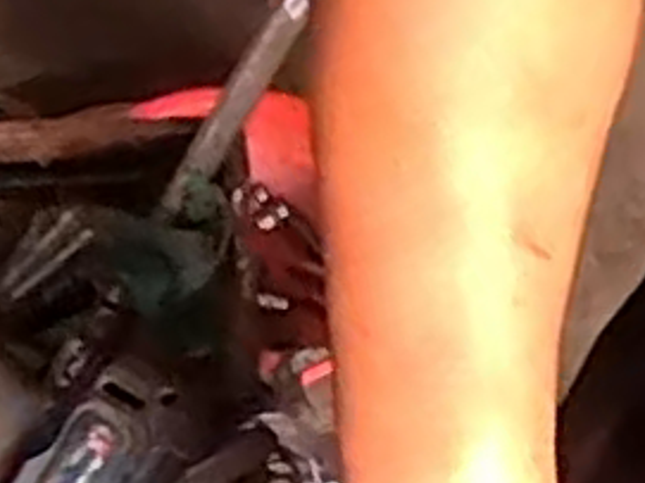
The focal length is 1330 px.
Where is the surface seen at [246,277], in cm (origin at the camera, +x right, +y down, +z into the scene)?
(-4.0, 1.9, 68.9)

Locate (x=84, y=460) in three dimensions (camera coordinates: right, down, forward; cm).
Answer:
(-9.7, 8.9, 53.3)

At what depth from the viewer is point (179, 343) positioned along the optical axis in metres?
0.67

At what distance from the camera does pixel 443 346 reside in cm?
37.5

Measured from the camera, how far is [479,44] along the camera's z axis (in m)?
0.36

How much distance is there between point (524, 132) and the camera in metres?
0.37

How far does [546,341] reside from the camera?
38.7 cm

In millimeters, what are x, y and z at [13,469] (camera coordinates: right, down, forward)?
(-131, 97, 555)

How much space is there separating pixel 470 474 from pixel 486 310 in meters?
0.05

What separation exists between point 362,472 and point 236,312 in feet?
0.96

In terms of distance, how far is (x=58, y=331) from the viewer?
68.5 centimetres

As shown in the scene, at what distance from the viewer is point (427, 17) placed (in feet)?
1.18

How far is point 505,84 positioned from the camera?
36.9cm

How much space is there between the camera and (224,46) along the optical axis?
2.03 meters

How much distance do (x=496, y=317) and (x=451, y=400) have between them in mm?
27
